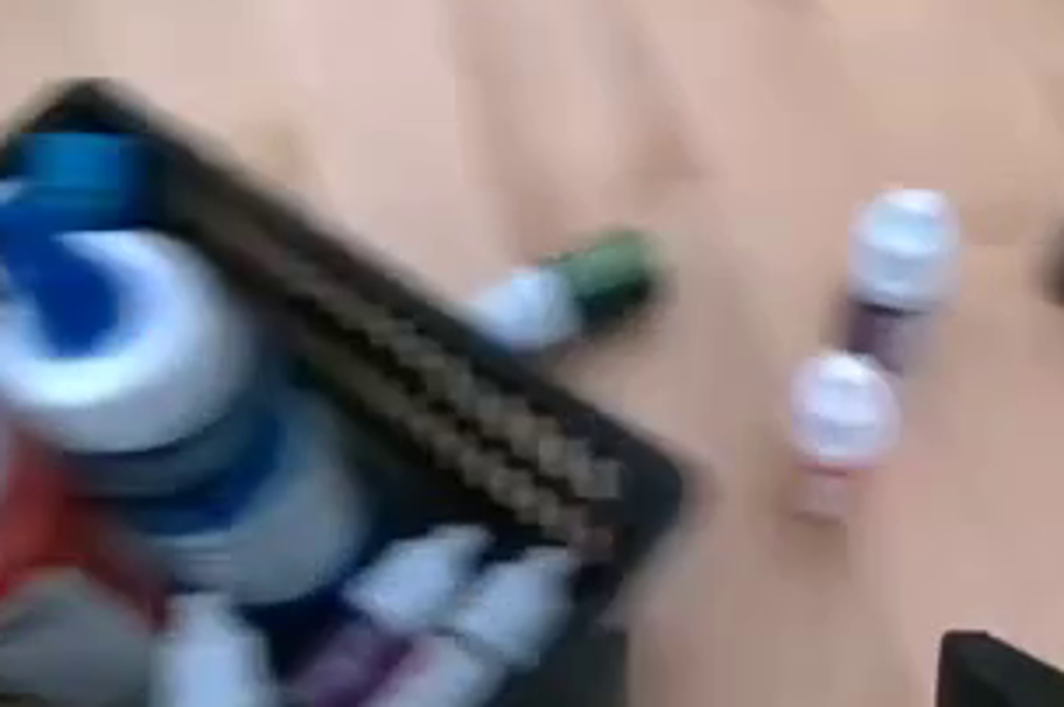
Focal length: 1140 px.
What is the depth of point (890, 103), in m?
0.289
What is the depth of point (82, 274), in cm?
14.7
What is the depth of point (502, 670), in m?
0.209
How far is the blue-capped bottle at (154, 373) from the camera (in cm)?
15.5
